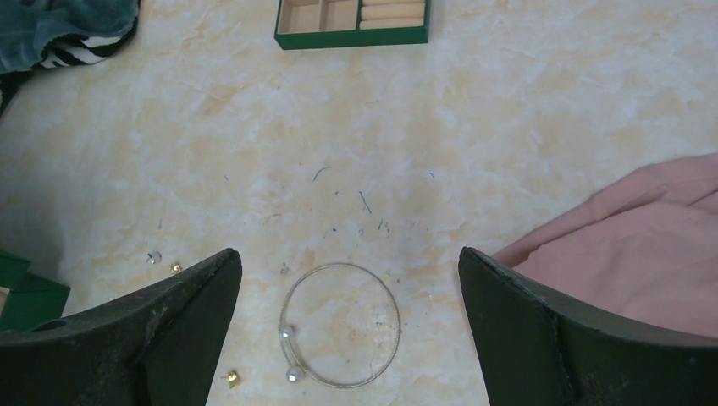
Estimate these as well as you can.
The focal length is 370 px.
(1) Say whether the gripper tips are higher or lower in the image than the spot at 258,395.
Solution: higher
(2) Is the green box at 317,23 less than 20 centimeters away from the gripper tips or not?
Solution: no
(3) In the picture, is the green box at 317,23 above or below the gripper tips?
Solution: above
